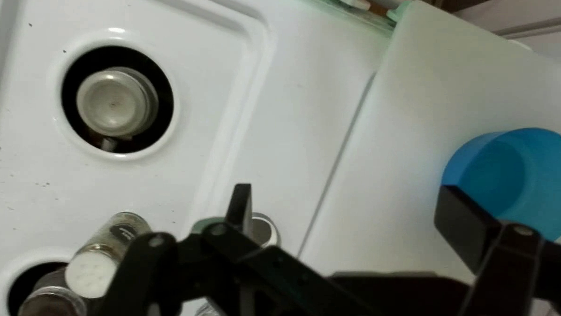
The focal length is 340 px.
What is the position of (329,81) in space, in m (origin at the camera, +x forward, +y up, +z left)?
(0.327, 0.072, -0.047)

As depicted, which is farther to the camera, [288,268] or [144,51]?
[144,51]

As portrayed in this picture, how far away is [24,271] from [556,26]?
0.756m

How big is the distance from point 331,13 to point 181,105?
0.167m

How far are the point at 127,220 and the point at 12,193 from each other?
116 millimetres

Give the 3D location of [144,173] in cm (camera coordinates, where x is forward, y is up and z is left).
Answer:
(34.4, -1.6, 13.6)

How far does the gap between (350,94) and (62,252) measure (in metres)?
0.332

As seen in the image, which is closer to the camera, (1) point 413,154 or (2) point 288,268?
(2) point 288,268

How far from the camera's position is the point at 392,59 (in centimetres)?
31.7

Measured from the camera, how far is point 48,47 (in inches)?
12.34

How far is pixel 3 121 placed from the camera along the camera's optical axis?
31.8 centimetres

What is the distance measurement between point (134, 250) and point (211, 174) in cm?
24.9

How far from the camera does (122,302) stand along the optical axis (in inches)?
3.24

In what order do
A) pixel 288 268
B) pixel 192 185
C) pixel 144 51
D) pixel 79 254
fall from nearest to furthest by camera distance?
pixel 288 268
pixel 79 254
pixel 144 51
pixel 192 185

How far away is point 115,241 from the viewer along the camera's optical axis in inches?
11.40

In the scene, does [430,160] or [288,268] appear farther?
[430,160]

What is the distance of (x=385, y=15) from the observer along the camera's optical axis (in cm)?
38.4

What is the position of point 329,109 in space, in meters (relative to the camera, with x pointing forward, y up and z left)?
(0.332, 0.047, -0.047)

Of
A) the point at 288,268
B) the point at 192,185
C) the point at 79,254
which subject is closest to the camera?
the point at 288,268

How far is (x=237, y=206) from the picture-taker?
5.21 inches

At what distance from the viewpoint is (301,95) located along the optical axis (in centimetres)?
32.7

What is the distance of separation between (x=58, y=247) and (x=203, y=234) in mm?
319

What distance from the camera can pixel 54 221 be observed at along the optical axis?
1.129 ft
